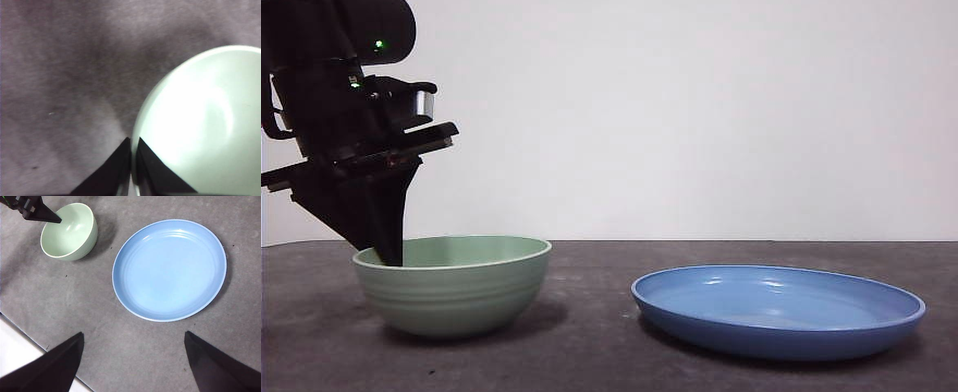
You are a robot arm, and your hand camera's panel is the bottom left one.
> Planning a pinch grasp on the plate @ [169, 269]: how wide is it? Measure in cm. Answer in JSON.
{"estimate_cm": 19.8}
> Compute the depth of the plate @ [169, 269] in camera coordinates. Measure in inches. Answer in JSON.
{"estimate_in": 13.6}
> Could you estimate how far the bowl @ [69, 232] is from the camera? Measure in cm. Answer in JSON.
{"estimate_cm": 45.4}
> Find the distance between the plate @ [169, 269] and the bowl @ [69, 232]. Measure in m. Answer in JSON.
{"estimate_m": 0.271}
